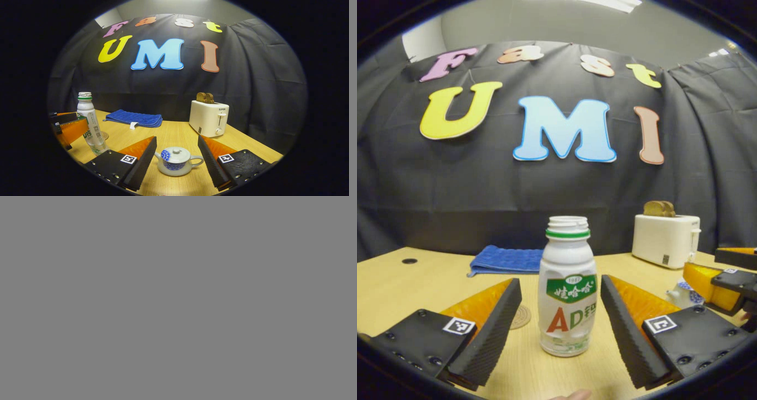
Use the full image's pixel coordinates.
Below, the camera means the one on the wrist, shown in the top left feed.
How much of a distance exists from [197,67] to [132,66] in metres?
0.45

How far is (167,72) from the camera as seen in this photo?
0.53 m

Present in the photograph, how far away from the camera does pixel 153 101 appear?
0.55 metres

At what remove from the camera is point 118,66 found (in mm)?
489

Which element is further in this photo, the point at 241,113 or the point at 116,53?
the point at 241,113

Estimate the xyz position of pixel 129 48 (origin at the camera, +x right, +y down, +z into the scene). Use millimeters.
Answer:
(-355, -449, 490)

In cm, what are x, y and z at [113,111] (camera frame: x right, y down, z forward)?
(-47.0, 10.0, 54.0)

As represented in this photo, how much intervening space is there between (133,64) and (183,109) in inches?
19.45

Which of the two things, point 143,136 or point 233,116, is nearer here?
point 143,136

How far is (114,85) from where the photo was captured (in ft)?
1.66

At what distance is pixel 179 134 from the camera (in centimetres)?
37.2

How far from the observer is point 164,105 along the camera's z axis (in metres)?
0.56

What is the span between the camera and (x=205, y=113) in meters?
0.33

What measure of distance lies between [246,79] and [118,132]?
3.174 ft

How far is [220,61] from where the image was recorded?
565 millimetres

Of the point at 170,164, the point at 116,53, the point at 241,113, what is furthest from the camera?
the point at 241,113

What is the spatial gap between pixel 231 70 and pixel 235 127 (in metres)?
0.53
